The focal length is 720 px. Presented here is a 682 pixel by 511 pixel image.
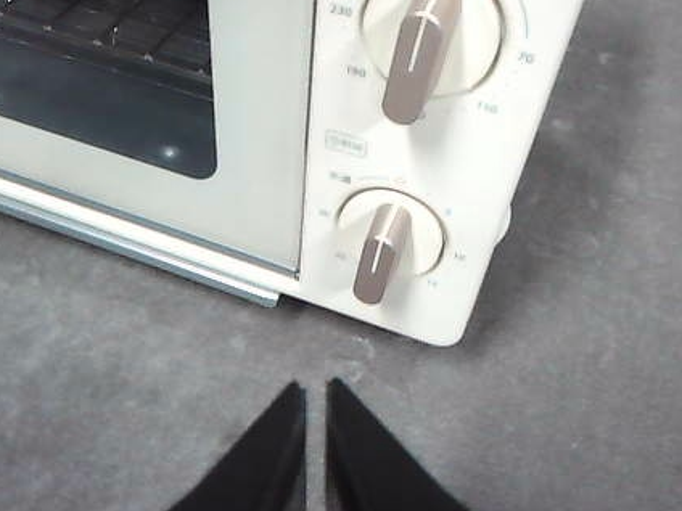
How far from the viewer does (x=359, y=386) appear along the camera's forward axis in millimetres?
293

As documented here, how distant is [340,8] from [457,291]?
106 millimetres

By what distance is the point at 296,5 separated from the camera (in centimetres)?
19.5

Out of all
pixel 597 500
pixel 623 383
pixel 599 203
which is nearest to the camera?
pixel 597 500

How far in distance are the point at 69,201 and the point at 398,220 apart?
0.15 meters

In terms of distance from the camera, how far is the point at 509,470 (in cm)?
27.5

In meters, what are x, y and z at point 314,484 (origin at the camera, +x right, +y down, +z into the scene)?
(-0.010, 0.082, 0.264)

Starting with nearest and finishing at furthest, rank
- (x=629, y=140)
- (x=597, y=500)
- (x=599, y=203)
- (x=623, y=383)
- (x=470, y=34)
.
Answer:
(x=470, y=34)
(x=597, y=500)
(x=623, y=383)
(x=599, y=203)
(x=629, y=140)

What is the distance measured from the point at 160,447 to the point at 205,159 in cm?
10.7

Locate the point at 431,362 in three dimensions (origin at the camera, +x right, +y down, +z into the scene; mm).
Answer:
(38, 44, 304)

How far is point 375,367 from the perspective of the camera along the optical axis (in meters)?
0.30

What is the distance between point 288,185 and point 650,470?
0.17 meters

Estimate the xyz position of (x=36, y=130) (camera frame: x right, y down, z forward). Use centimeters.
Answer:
(-12.0, -4.9, 28.0)

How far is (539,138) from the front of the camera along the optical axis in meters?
0.41

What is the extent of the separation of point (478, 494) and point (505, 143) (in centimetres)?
13.5

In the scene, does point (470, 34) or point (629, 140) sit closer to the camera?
point (470, 34)

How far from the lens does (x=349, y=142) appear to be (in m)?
0.22

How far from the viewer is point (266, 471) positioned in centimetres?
8.9

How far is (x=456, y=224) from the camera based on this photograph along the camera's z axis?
22.8cm

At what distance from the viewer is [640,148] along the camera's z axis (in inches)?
16.28

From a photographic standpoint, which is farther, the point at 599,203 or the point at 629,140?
the point at 629,140

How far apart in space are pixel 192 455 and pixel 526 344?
146 millimetres

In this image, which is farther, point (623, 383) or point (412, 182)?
point (623, 383)
